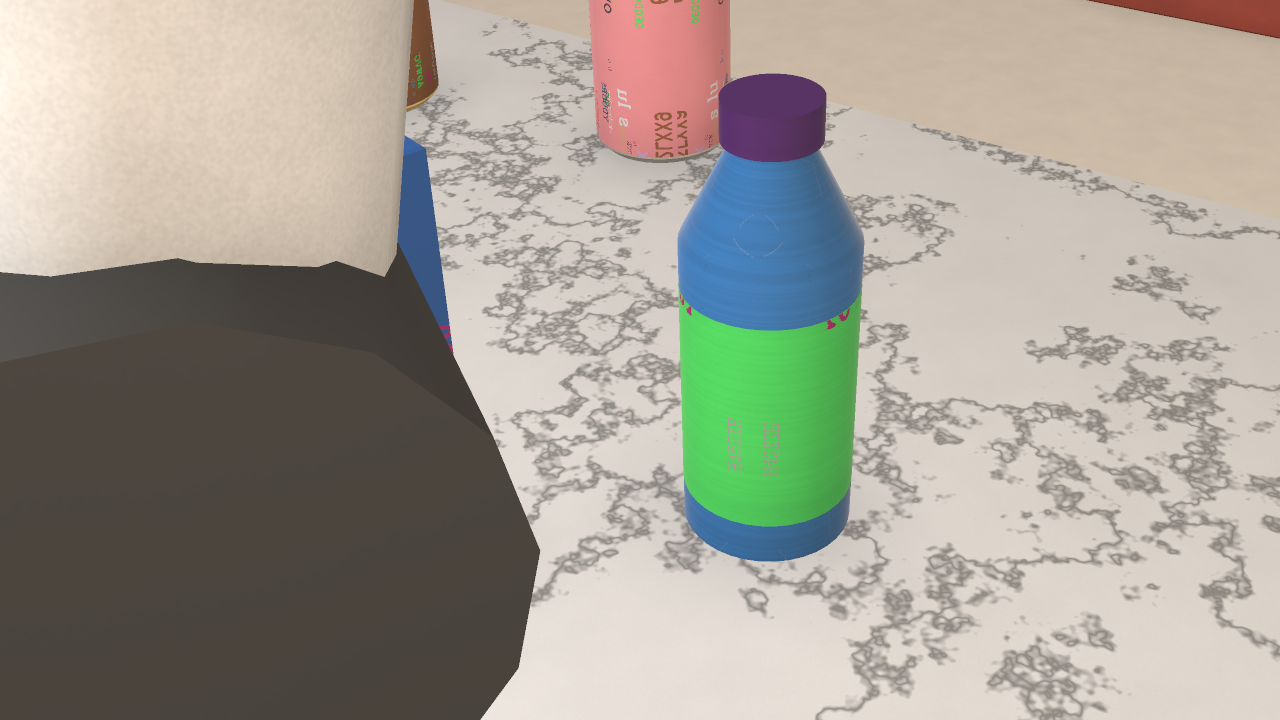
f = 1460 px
Kindly provide the distance between the bottle seen at (769, 329) and point (73, 475). (Unit: centimeters) 26.8 centimetres
What's the camera's distance to the bottle seen at (769, 329) (centimeters)? 41.8 centimetres
Depth reading at point (710, 489) (centimeters)? 46.2 centimetres
What is the depth value of point (281, 320) (centimeters)? 17.6 centimetres
Estimate, in the real 3D scene, the distance from point (55, 33) to point (710, 489). (Unit: centimeters) 32.2 centimetres
Please tell me the depth of point (55, 33) as seen from the camera. (Unit: centimeters) 16.2 centimetres
Estimate, in the real 3D scene, the distance from point (281, 320) to point (243, 507). (Unit: centimeters) 2.5 centimetres
